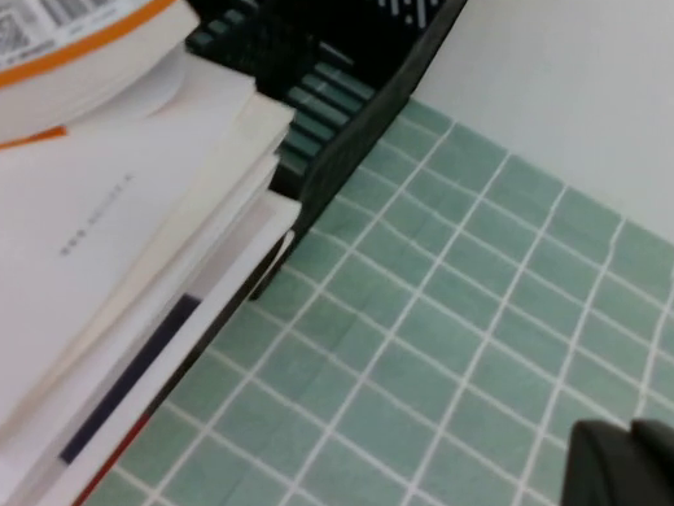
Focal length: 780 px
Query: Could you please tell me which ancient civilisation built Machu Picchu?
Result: The Inca
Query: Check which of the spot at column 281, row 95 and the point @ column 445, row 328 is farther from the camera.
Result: The spot at column 281, row 95.
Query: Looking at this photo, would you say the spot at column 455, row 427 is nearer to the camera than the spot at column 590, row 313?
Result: Yes.
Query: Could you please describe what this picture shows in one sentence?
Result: A close-up view shows a stack of white papers or booklets with a white and orange labelled item on top, next to a black slotted basket on a green surface with a pale grid, with a blurry dark shape in the lower right corner.
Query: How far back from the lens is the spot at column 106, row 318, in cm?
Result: 25.3 centimetres.
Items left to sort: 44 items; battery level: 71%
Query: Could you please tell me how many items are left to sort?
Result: There are 44 items left to sort.
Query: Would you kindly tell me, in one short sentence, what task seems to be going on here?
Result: The task isn't clear, as nothing is plainly being held or moved.
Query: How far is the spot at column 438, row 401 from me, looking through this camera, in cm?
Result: 40.7 centimetres.
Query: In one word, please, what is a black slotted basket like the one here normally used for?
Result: Storage
